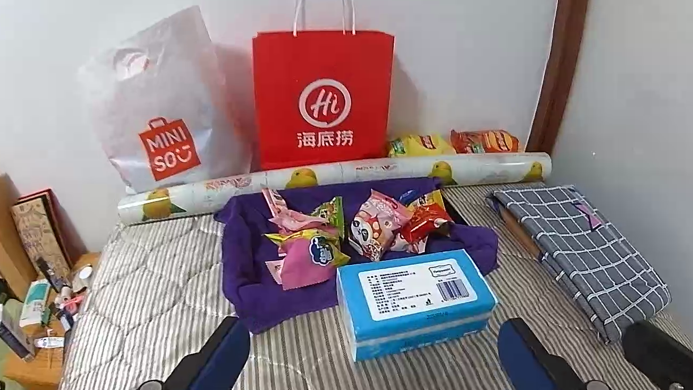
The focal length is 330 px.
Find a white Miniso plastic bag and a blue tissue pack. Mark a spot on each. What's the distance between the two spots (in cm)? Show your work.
White Miniso plastic bag: pixel (167, 116), depth: about 39.9 cm
Blue tissue pack: pixel (412, 303), depth: about 31.6 cm
Difference in the image plane: about 42.4 cm
Depth difference = 39.9 - 31.6 = 8.3 cm
Straight-line distance = sqrt(difference in the image plane^2 + depth difference^2) = sqrt(42.4^2 + 8.3^2) = 43.2 cm
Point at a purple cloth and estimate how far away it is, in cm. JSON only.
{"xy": [258, 292], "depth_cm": 33.5}
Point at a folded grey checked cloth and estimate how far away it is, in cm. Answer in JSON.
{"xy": [582, 255], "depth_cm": 44.3}
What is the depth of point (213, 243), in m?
0.446
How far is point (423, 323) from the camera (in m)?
0.308
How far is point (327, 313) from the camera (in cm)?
36.9
